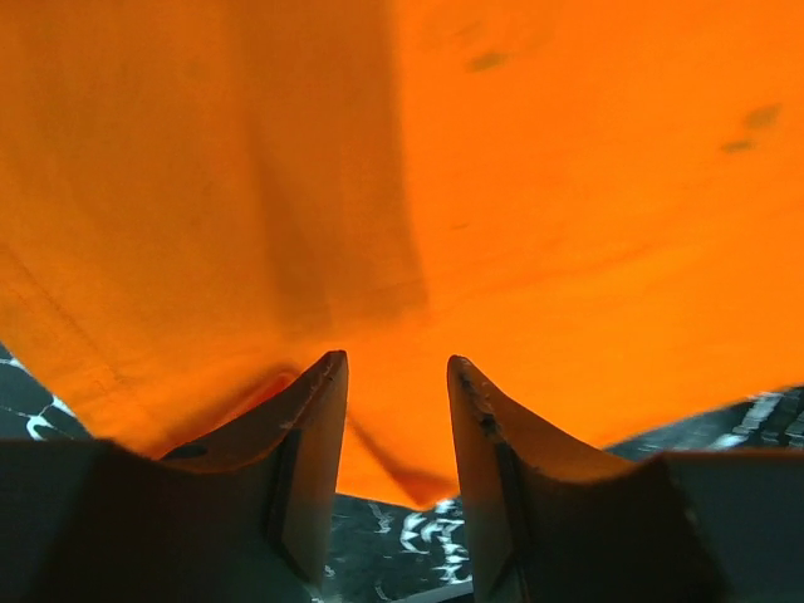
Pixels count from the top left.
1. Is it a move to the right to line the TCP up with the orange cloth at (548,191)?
yep
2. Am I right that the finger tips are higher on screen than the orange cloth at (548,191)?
nope
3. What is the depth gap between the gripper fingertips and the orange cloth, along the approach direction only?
roughly 46 millimeters
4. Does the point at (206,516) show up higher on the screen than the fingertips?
nope
